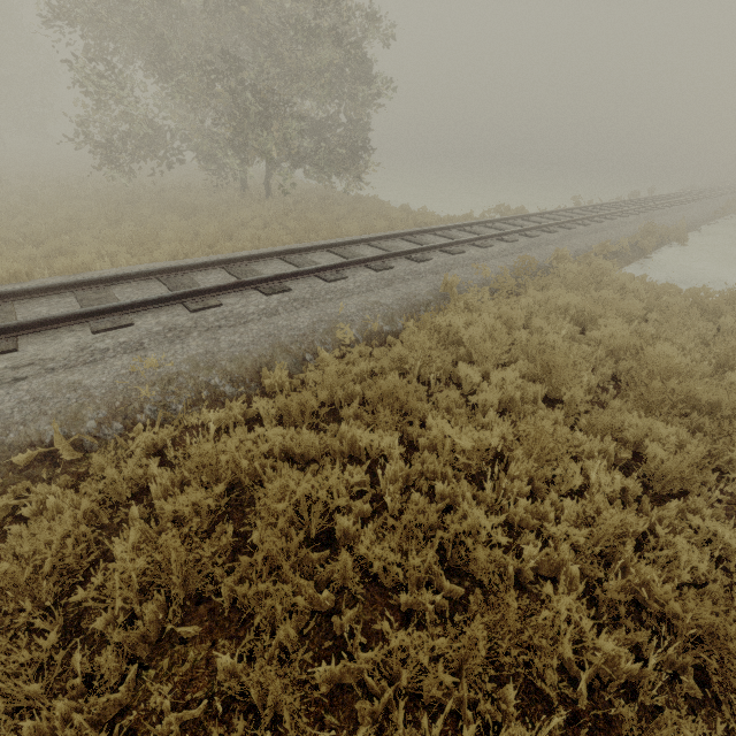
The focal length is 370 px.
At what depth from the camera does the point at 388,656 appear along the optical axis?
259cm

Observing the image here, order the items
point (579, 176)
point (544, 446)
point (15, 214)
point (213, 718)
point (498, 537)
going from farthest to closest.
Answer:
point (579, 176) → point (15, 214) → point (544, 446) → point (498, 537) → point (213, 718)

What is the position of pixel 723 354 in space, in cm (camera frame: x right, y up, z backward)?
(626, 23, -647)

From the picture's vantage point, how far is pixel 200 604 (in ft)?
10.1

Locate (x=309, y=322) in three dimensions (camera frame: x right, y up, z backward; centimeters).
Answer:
(-102, 80, -647)

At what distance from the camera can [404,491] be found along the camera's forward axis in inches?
163

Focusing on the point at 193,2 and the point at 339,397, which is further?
the point at 193,2

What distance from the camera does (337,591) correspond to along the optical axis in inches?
126

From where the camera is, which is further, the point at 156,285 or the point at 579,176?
the point at 579,176

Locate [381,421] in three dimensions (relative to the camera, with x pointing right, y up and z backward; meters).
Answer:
(0.18, -0.72, -4.95)

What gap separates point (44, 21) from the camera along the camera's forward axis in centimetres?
1236

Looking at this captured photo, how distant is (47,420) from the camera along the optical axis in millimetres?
4168

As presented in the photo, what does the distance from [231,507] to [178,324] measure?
3.35 meters

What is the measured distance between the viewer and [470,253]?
10.4m

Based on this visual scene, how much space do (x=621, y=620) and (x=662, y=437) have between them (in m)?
2.59

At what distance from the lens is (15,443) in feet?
13.0

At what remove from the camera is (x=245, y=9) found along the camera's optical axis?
39.2 ft

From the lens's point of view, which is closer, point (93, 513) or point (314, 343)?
point (93, 513)

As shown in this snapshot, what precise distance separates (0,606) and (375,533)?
292 cm

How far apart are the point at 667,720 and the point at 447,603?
145 cm

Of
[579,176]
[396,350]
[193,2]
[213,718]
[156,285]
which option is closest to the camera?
[213,718]

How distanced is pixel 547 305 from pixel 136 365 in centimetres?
760
